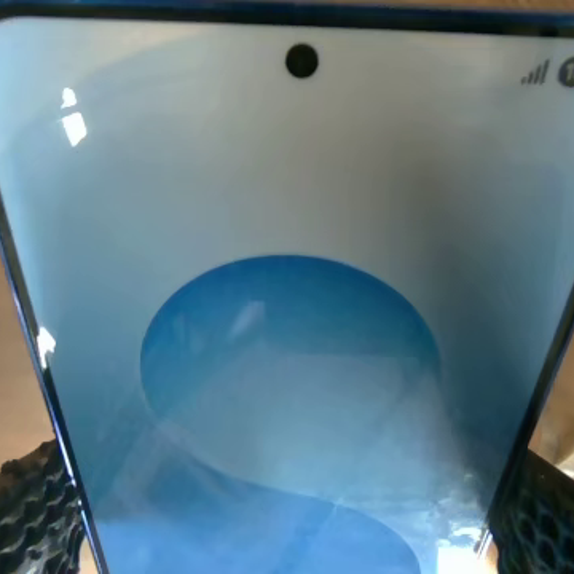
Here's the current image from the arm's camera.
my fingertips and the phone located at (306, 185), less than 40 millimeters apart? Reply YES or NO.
NO

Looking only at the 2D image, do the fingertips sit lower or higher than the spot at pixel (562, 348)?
lower

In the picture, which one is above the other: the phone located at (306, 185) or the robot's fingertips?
the phone located at (306, 185)

